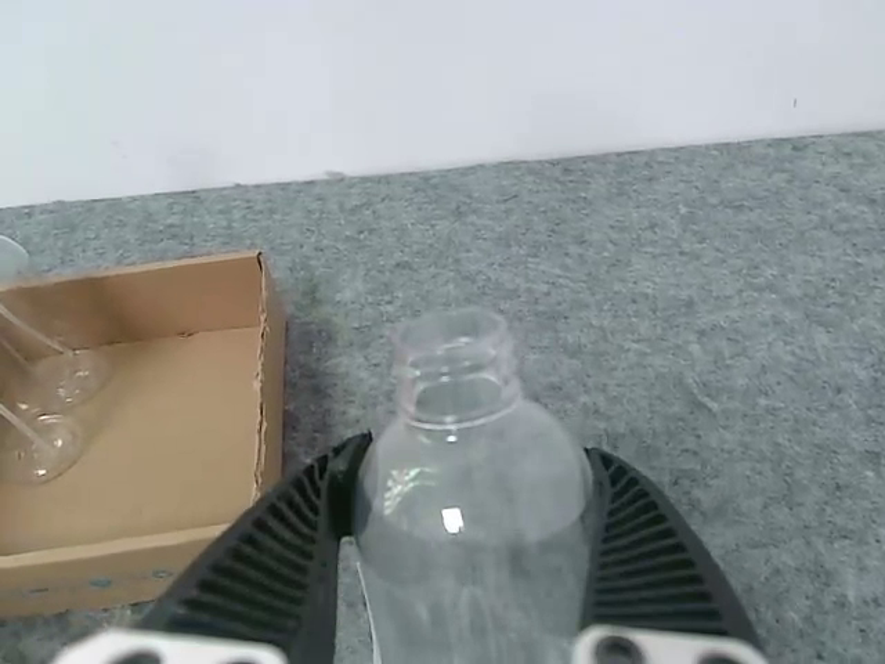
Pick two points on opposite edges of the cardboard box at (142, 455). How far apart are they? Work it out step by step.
Physical size: about 16.3 cm
Opposite edges: (142, 267), (142, 599)
Size in pixels = 599 - 267 = 332 px
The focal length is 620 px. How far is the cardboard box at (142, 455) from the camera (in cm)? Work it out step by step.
Distance from the camera = focal length * physical size / size in pixels = 620 * 16.3 / 332 = 30.4 cm
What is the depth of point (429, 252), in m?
0.409
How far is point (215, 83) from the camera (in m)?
0.412
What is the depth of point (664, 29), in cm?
41.7
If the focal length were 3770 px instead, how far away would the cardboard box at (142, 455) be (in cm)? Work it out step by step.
Distance from the camera = focal length * physical size / size in pixels = 3770 * 16.3 / 332 = 185.1 cm
